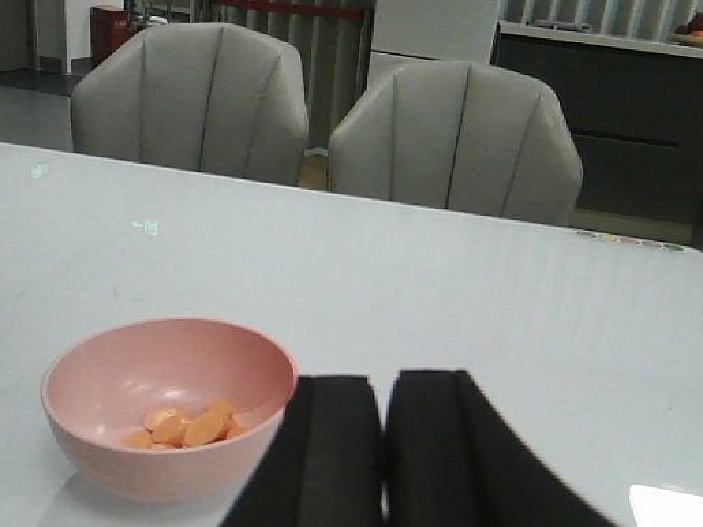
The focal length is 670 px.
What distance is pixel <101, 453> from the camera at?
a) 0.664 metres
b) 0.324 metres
b
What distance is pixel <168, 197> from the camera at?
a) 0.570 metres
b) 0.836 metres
b
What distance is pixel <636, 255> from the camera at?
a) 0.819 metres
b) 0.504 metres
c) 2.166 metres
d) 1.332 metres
a
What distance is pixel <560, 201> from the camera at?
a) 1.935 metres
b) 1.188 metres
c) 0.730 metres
b
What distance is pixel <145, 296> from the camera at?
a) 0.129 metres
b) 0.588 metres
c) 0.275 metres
b
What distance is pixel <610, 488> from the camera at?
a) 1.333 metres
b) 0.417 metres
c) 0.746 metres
b
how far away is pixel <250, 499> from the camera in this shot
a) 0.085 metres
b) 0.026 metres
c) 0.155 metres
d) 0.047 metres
a
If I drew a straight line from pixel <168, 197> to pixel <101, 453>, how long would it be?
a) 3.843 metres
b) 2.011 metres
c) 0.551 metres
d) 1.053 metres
c
